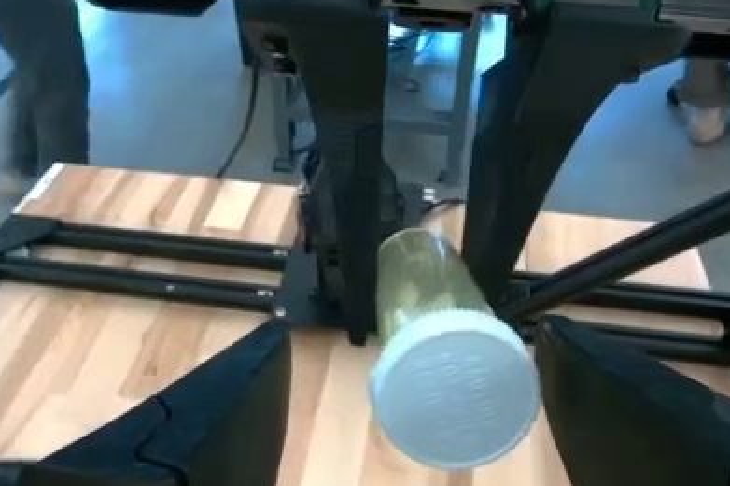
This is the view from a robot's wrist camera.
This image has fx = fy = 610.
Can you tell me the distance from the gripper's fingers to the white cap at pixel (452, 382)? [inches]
0.5 inches
